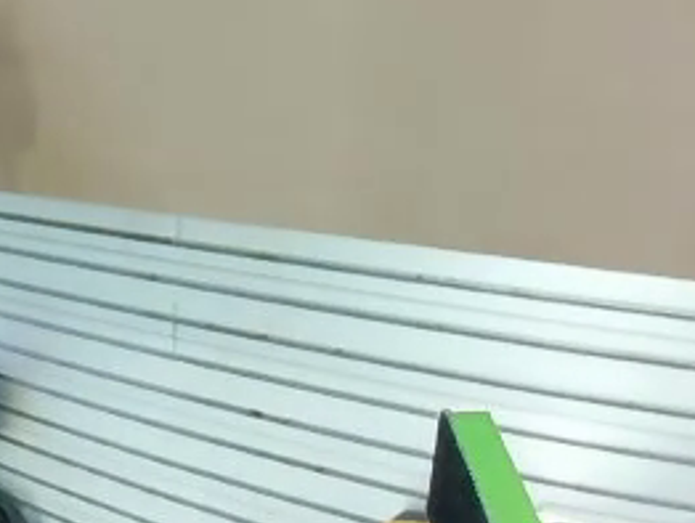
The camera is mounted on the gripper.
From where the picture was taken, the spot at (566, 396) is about 608 mm away.
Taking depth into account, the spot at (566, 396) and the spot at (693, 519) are 117 mm apart.
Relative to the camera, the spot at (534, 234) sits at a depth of 461 mm.
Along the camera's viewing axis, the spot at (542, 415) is 618 mm out.
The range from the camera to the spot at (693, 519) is 579 mm.
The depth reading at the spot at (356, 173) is 496 mm.
